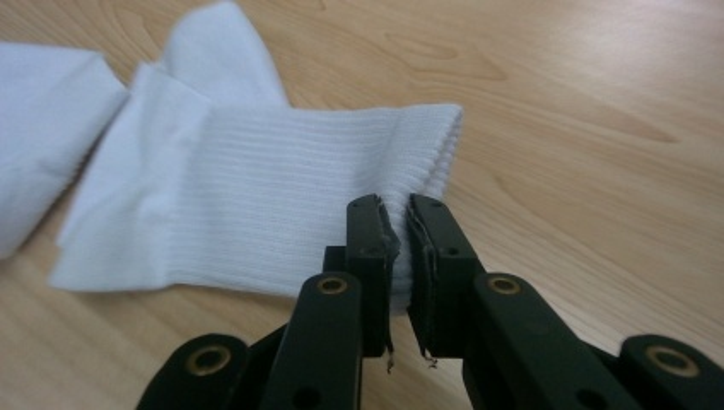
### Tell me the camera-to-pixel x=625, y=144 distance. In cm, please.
15.3 cm

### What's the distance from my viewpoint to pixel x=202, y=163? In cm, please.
14.8 cm

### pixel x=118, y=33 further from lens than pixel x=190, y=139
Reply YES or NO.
YES

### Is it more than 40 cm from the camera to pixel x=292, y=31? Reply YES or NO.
NO

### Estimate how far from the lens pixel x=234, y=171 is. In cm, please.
14.4 cm

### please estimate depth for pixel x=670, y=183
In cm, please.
14.5 cm

